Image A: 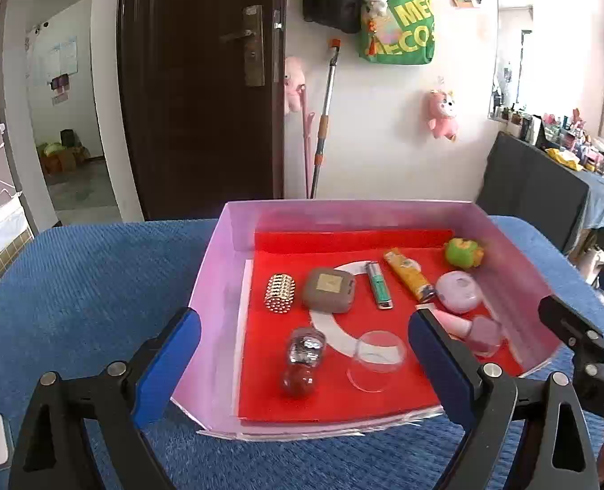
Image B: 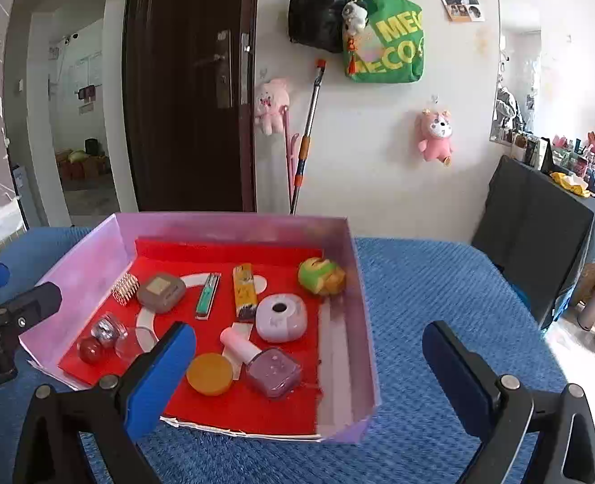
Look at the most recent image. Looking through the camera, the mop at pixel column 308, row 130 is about 1.060 m away.
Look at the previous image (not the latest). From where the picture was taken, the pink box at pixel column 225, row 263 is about 0.274 m away.
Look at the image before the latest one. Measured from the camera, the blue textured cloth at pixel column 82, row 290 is 0.262 m away.
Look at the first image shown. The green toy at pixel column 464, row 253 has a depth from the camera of 0.288 m.
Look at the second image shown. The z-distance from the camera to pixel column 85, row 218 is 2.275 m.
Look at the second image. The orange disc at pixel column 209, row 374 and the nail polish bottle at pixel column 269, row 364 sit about 0.049 m from each other.
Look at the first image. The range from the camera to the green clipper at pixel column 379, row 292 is 0.274 m.
